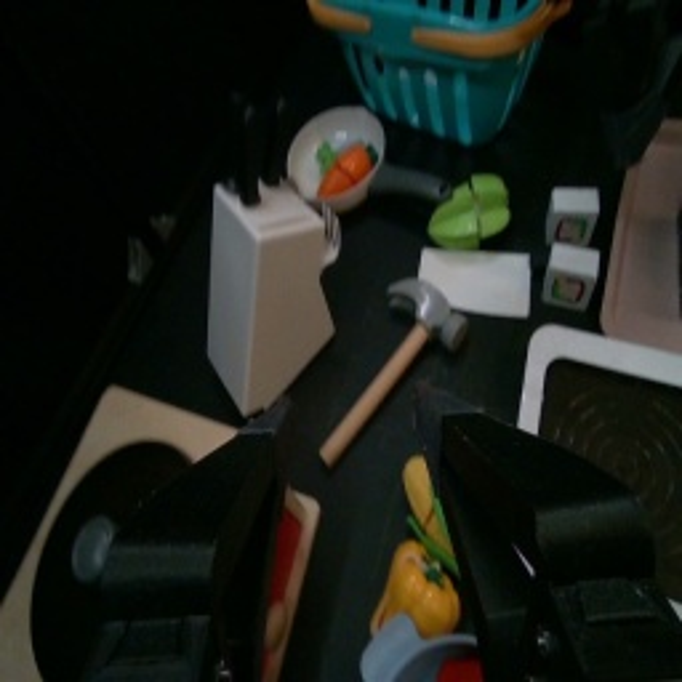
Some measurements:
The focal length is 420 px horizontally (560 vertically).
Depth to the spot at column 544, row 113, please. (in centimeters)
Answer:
43.7
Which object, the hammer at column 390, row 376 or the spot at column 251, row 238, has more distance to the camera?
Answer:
hammer at column 390, row 376
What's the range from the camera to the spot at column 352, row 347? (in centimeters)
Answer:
38.5
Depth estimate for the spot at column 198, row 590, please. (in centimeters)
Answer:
6.9
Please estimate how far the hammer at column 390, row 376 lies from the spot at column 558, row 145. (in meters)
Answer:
0.256
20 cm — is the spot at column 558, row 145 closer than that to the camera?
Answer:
No
